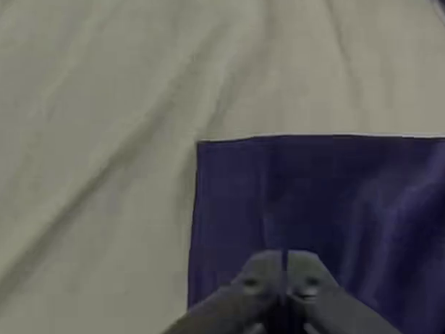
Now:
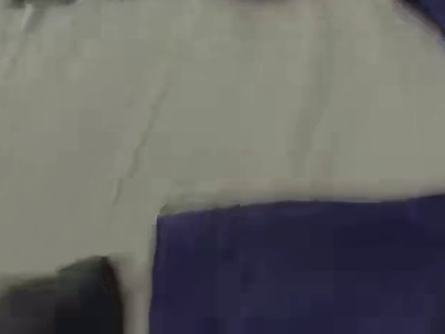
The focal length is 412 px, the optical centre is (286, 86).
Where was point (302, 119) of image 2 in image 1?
[228, 87]
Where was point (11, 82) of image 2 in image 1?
out of view
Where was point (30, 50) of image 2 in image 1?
out of view
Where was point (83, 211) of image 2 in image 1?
out of view
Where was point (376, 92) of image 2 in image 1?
[312, 63]
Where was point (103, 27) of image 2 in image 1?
out of view
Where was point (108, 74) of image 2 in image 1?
[33, 33]
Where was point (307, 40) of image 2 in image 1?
[245, 7]
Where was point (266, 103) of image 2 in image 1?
[192, 68]
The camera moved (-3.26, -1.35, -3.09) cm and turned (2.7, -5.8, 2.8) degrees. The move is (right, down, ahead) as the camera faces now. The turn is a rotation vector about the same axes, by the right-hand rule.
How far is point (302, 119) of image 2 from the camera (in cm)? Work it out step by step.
Same point in image 1: (228, 87)
Lens distortion: small
Without the rotation = (228, 87) rotated by (-2.7, 5.8, -2.8) degrees = (271, 108)
Disparity in x = 271 − 302 = -31 px
Pixels from centre = 271 − 286 = -15 px
Depth = (focal length × move right − pixels from centre × move ahead) / disparity = (412 × (-3.26) − (-15) × (-3.09)) / (-31) = (-1343.12 − 46.35) / (-31) = -1389.47 / (-31) = 44.8 cm
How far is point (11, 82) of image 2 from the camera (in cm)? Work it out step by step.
Same point in image 1: out of view, so can't triangulate
Depth ≈ 48.5 cm
